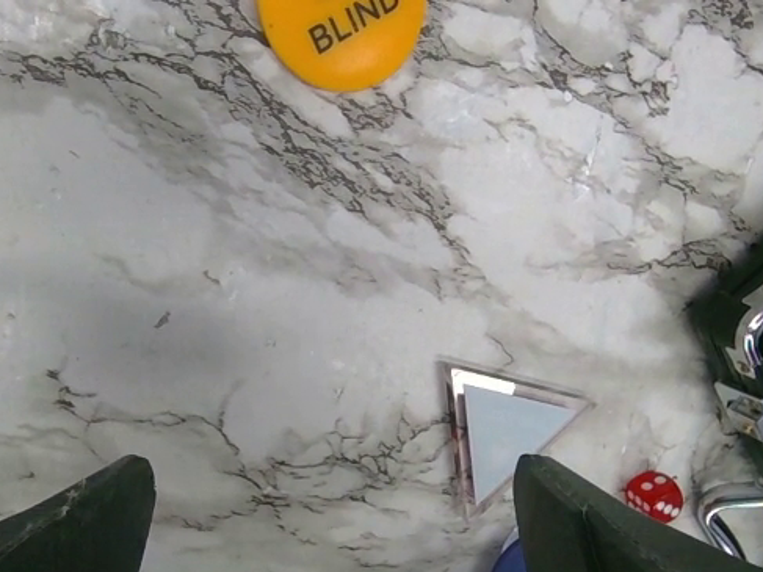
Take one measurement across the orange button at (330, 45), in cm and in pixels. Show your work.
Real span ≈ 4.2 cm
Edges: (271, 45), (414, 45)
Span in pixels = 414 - 271 = 143 px
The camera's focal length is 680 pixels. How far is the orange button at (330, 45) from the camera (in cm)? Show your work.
Depth = focal length * real span / span in pixels = 680 * 4.2 / 143 = 20.0 cm
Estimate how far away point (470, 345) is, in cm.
24.9
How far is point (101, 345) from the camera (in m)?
0.20
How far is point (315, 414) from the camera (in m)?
0.24
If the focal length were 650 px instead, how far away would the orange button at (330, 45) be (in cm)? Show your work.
Depth = focal length * real span / span in pixels = 650 * 4.2 / 143 = 19.1 cm
